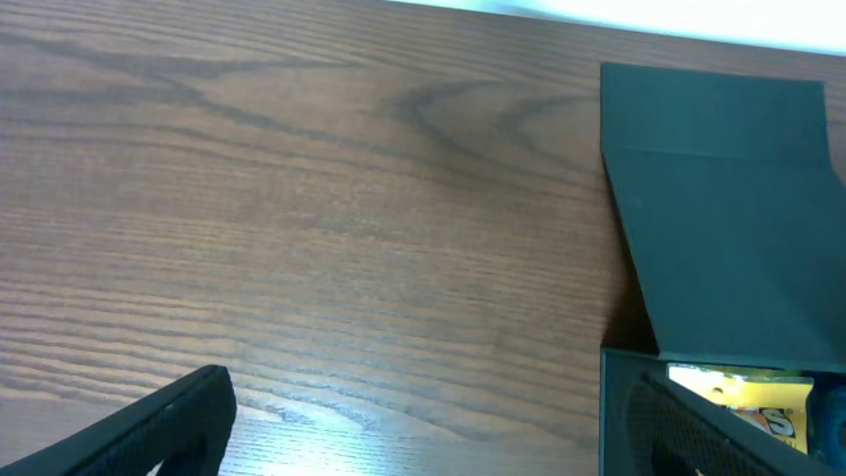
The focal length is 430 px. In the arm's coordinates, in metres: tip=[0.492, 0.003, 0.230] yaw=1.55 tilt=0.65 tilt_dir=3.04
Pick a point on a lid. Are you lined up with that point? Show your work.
Lid: at (730, 193)
Spot straight below the gripper: (407, 342)
Error right in the image ≈ 0.255 m
Error up in the image ≈ 0.116 m
Image right, in the arm's axes = (cos(yaw), sin(yaw)) = (cos(1.55), sin(1.55)) = (0.021, 1.000)
Image up, in the arm's axes = (-sin(yaw), cos(yaw)) = (-1.000, 0.021)
Move = error right · image right + error up · image up = 0.255 · (0.021, 1.000) + 0.116 · (-1.000, 0.021) = (-0.111, 0.257) m
Goal = tip + move = (0.492, 0.003) + (-0.111, 0.257) = (0.381, 0.260) m
Distance to move = √((-0.111)² + 0.257²) = 0.280 m
Lined up (within 0.02 m)? 0.280 ≥ 0.02, so no
